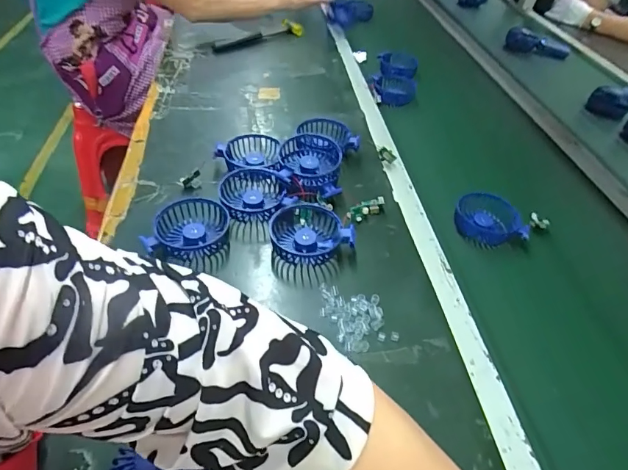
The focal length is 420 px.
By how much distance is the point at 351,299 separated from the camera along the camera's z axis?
1.540 feet

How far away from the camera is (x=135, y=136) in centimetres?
65.6

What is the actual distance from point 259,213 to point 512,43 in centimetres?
95.9

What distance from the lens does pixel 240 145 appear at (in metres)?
0.64

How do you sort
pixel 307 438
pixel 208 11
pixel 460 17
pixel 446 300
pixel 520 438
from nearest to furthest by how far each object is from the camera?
pixel 307 438, pixel 520 438, pixel 446 300, pixel 208 11, pixel 460 17

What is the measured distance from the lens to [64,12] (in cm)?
96.3

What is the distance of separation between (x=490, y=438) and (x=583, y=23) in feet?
4.69

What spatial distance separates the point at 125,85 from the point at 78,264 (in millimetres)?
1028

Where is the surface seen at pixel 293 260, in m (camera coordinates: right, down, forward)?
(-0.026, 0.031, 0.510)

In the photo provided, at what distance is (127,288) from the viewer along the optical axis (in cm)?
19.9

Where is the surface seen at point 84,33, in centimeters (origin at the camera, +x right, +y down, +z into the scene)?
(-51.1, -45.0, 93.2)

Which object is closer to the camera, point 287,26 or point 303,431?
point 303,431

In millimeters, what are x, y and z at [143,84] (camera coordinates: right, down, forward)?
(-438, -388, 1071)

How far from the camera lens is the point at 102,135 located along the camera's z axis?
1165 mm

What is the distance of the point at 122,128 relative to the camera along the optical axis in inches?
44.42

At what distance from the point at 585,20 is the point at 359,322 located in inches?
54.30

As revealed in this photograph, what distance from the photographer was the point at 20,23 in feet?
6.86

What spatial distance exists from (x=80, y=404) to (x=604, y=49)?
1731 millimetres

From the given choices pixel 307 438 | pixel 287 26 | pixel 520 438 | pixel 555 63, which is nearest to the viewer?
pixel 307 438

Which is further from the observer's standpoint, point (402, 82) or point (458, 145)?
point (458, 145)

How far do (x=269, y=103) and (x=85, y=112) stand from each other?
606 mm

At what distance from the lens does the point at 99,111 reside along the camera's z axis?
3.508 feet
